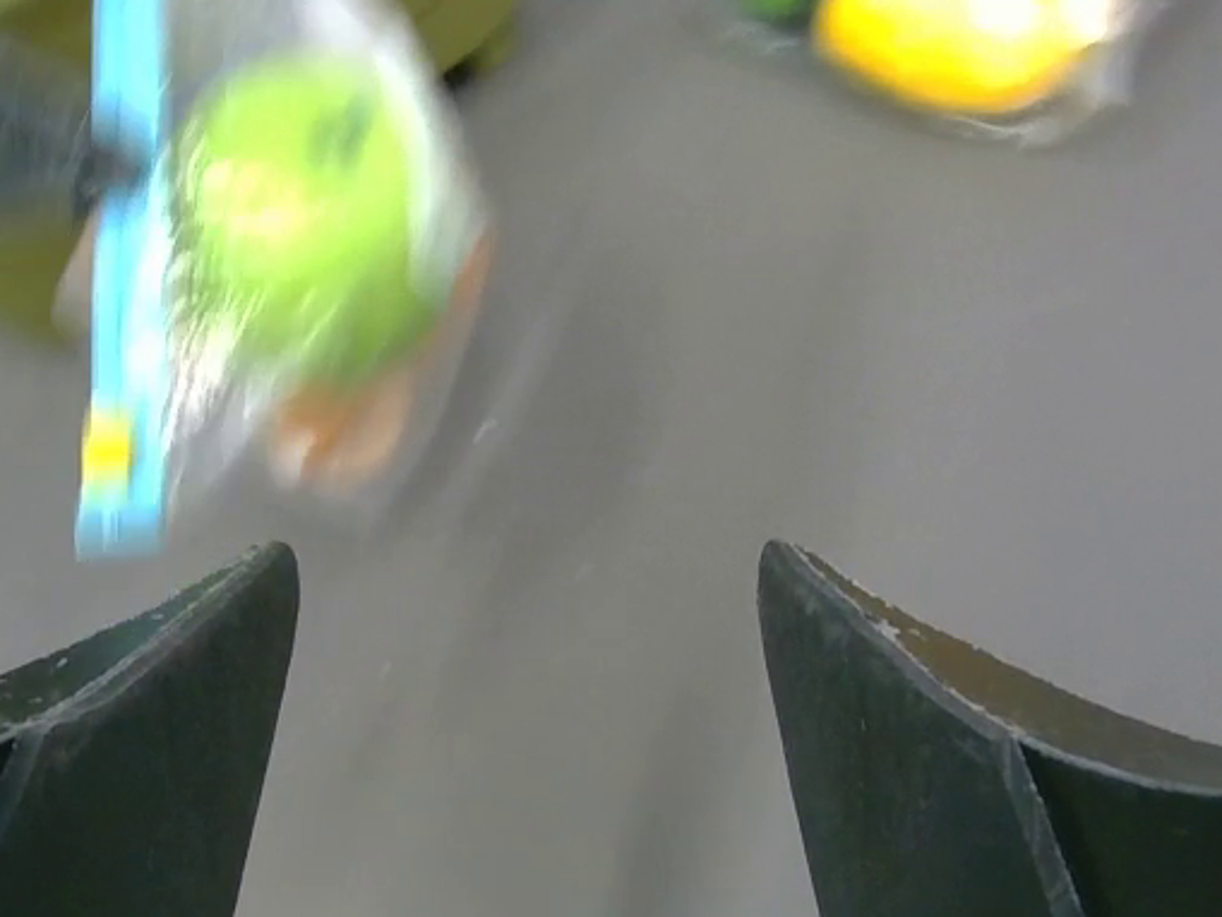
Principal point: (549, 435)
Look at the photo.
**Report the vector from the camera to the light-blue zip strip as three numbers in inches, with axes x forward, y left, z up.**
[7.4, 3.4, -0.7]

